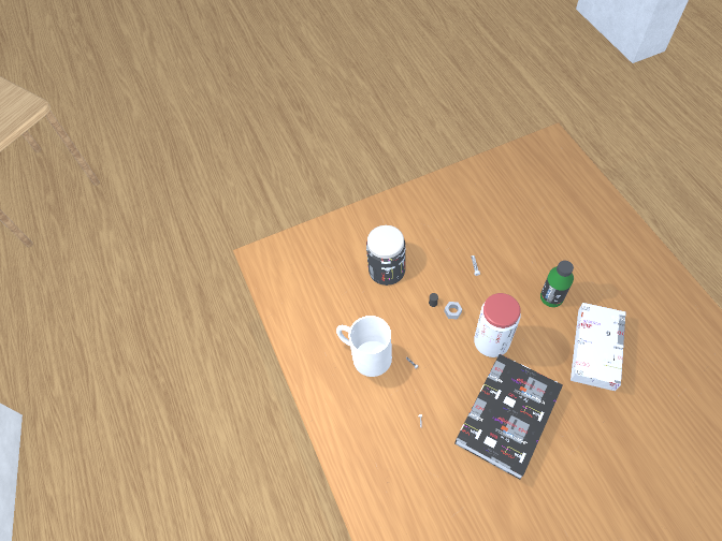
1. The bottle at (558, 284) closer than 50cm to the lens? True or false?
false
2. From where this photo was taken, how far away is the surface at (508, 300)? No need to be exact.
Measured from the camera, the surface at (508, 300) is 108cm away.
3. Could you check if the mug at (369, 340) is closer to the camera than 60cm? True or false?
false
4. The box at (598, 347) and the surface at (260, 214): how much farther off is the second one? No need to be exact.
The range offset of the surface at (260, 214) beyond the box at (598, 347) is 139cm.
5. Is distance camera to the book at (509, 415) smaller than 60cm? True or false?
false
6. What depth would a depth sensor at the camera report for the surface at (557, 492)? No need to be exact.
The image puts the surface at (557, 492) at a depth of 105cm.
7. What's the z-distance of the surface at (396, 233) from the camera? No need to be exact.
Looking through the camera, the surface at (396, 233) is about 121cm away.
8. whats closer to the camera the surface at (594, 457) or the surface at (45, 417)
Between the surface at (594, 457) and the surface at (45, 417), the lens is nearest to the surface at (594, 457).
